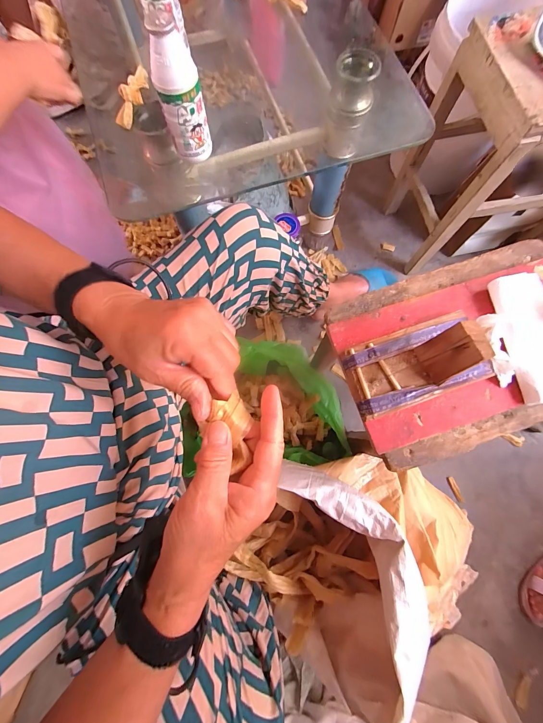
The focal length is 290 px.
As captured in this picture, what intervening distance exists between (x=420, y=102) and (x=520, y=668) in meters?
1.141

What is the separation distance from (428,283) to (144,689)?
1.590 ft

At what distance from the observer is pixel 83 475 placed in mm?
270

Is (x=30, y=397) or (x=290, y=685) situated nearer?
(x=30, y=397)

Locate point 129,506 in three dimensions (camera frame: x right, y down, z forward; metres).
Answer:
(-0.161, 0.165, 0.328)

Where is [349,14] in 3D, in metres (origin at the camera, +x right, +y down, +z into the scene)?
(0.259, -1.156, 0.959)

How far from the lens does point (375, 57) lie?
47.7 cm

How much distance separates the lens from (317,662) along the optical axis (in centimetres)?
40.6

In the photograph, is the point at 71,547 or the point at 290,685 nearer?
the point at 71,547

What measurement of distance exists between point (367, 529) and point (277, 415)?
0.267m

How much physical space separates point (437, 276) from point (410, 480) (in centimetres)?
35.8

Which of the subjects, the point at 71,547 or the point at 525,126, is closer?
the point at 71,547

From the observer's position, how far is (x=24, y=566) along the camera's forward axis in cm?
21.1

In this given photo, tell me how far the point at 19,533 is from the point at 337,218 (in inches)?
40.09

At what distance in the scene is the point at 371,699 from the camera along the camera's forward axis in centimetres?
35.9

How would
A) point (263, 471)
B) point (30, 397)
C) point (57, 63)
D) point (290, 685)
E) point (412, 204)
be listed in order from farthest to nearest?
point (412, 204), point (290, 685), point (57, 63), point (30, 397), point (263, 471)

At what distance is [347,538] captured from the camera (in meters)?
0.473

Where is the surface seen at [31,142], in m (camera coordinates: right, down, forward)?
(-0.356, -0.326, 0.428)

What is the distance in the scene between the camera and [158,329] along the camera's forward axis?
20.7 cm

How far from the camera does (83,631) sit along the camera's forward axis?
1.067ft

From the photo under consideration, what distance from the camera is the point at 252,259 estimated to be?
437 mm

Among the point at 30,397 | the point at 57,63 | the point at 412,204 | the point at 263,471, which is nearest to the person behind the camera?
the point at 263,471

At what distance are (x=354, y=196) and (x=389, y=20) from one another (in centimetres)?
49.1
